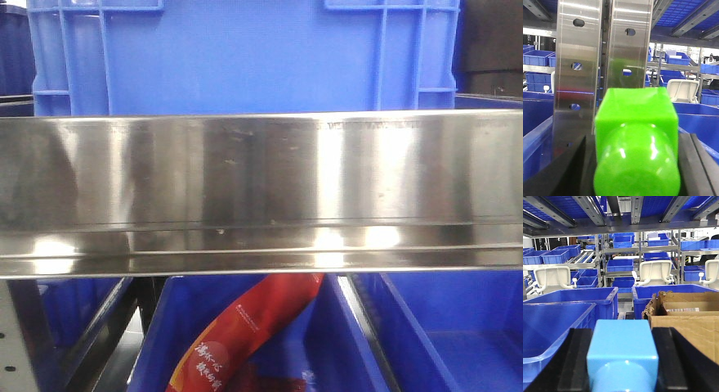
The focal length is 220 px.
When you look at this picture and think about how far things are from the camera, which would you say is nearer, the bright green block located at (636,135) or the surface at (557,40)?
the bright green block located at (636,135)
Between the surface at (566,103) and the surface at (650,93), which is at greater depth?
the surface at (566,103)
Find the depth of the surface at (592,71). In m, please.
around 0.247 m
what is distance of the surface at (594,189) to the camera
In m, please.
around 0.089 m
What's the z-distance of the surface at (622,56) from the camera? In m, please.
around 0.247 m
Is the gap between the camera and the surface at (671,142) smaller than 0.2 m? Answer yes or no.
yes
